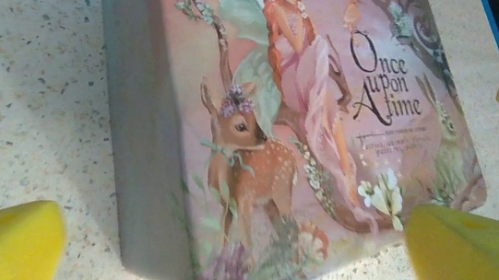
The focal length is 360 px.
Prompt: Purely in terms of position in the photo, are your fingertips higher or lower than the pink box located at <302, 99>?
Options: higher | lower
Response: lower

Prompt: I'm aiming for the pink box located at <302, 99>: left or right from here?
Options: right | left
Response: right

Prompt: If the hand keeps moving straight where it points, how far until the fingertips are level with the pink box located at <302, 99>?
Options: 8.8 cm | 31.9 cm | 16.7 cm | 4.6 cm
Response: 8.8 cm

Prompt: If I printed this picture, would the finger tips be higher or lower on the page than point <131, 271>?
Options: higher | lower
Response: higher

